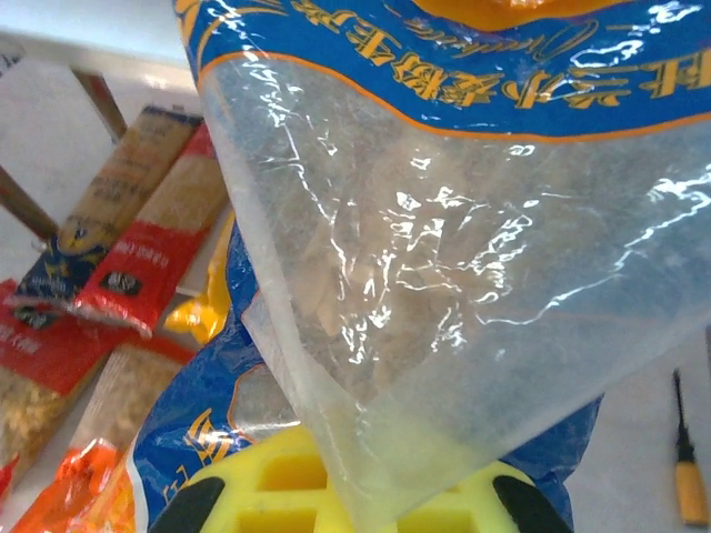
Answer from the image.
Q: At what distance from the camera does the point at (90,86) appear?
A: 48.8 centimeters
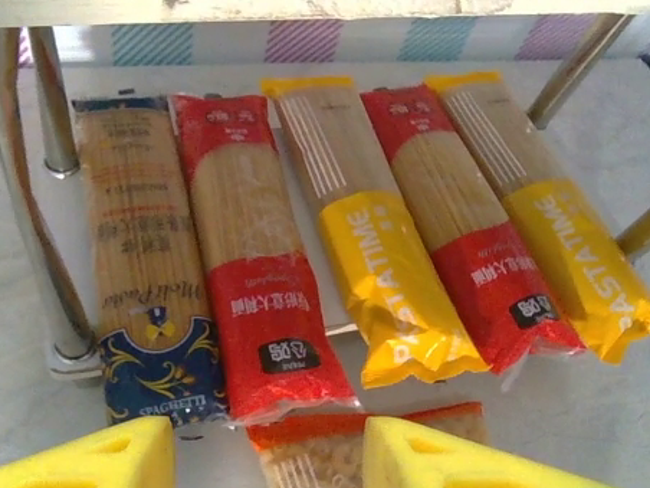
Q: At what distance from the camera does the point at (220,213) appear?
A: 41.0 centimeters
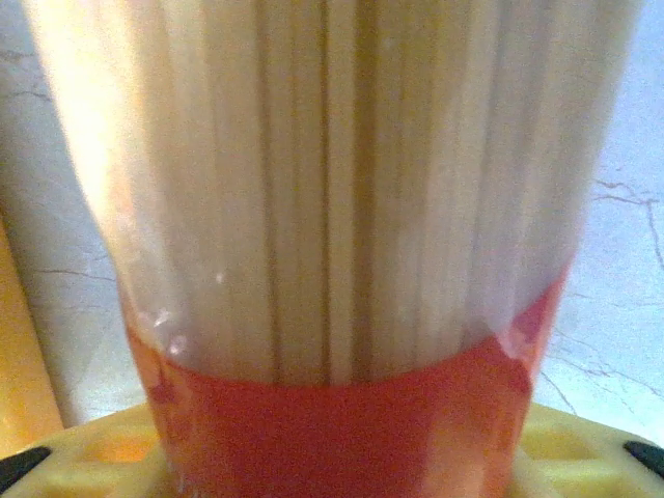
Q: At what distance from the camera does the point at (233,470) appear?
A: 4.7 centimeters
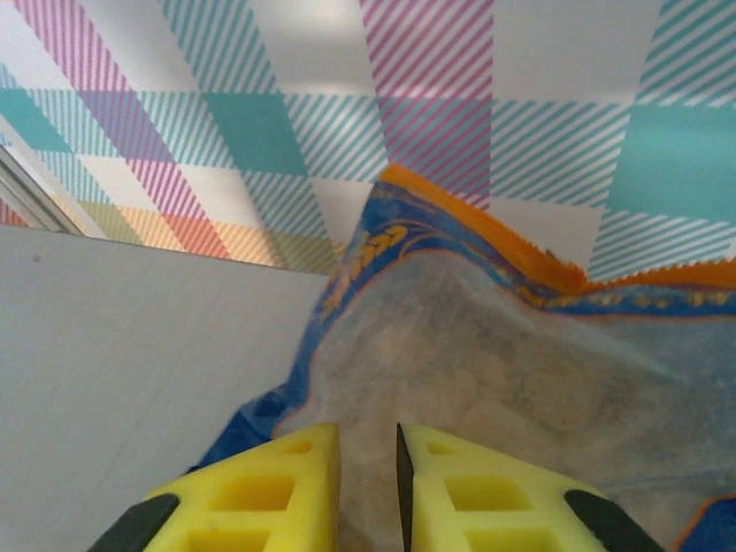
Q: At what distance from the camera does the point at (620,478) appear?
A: 12.9 centimeters
